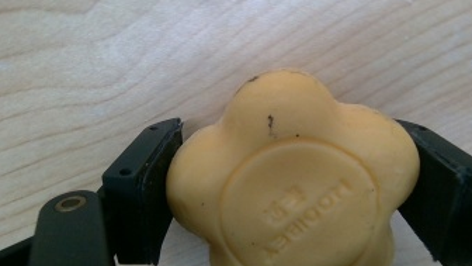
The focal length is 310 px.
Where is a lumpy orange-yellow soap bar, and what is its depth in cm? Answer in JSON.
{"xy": [291, 179], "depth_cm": 6.3}
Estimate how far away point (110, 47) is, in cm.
10.4
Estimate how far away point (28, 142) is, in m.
0.110
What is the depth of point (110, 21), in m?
0.102
